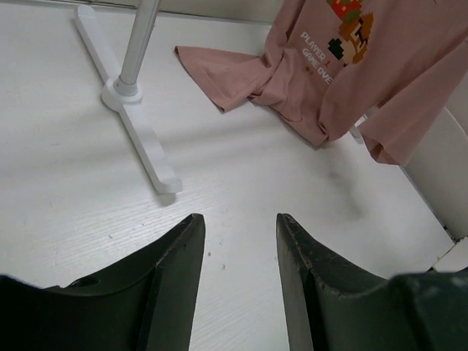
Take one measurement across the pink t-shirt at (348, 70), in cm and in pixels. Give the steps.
Real size ~ 46.5 cm
Edges: (187, 70), (466, 70)
Size in pixels = 466 - 187 = 279 px
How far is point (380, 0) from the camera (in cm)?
56.7
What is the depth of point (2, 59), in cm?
45.1
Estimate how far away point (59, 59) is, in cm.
49.5
